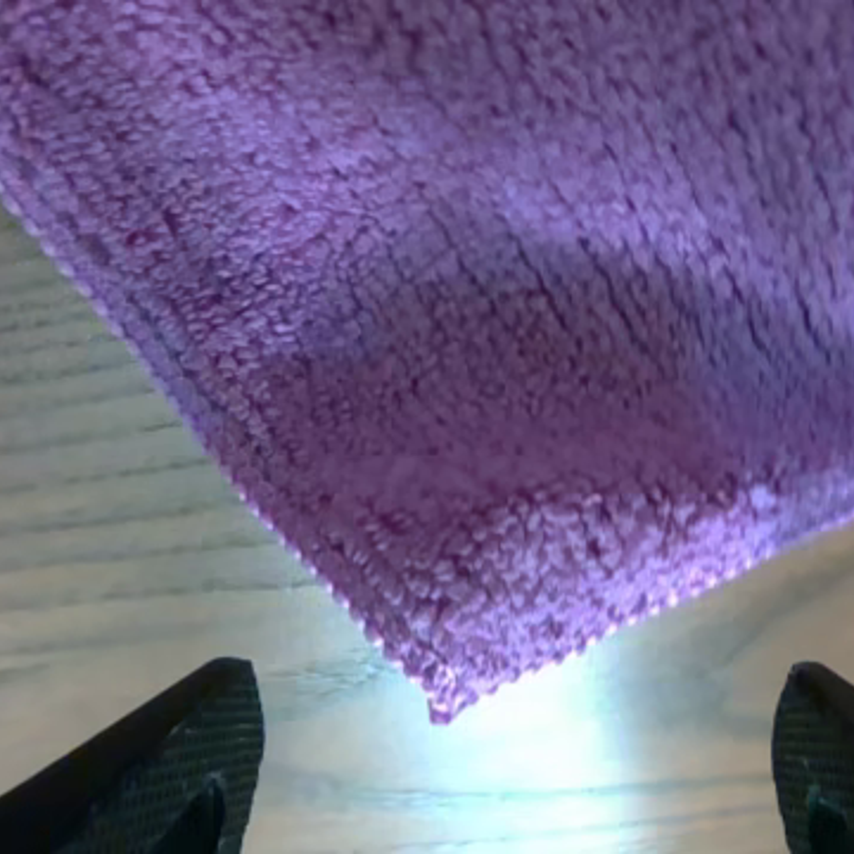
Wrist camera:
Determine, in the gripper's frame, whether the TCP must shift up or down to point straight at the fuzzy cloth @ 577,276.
Up.
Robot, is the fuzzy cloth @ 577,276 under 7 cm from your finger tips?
Yes.
